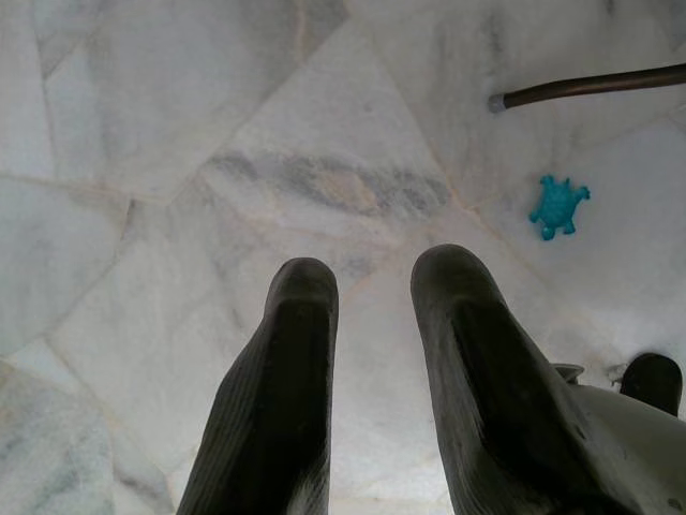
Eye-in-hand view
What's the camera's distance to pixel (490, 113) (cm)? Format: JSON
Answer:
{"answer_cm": 64.9}
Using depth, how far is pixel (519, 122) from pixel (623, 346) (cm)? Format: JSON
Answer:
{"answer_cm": 35.0}
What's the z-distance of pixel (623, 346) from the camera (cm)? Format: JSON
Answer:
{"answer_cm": 60.4}
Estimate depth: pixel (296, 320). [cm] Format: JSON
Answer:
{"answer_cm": 7.1}
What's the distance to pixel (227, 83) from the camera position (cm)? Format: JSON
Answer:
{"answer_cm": 71.6}
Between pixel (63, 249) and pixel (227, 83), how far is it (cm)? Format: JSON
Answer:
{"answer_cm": 40.1}
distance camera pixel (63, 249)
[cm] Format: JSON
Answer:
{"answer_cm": 74.9}
